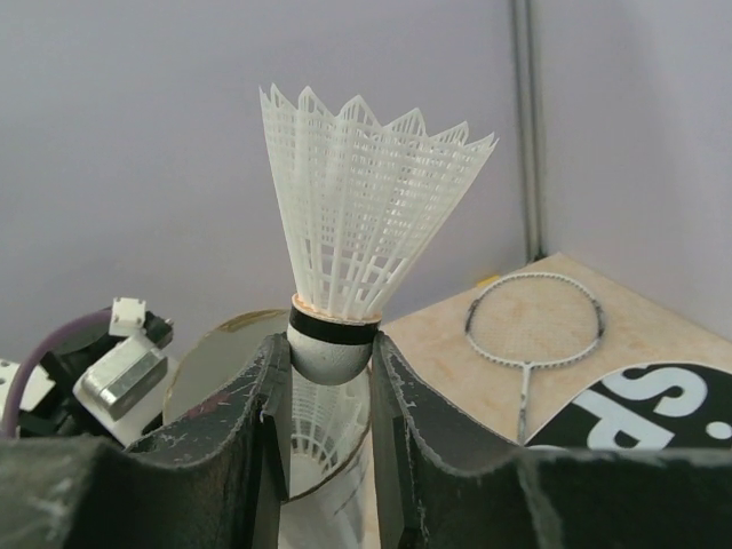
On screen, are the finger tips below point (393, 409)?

no

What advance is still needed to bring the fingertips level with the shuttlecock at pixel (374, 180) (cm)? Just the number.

1.4

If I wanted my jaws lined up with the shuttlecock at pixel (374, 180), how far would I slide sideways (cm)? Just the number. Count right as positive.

+1.1

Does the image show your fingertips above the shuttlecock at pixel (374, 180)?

no

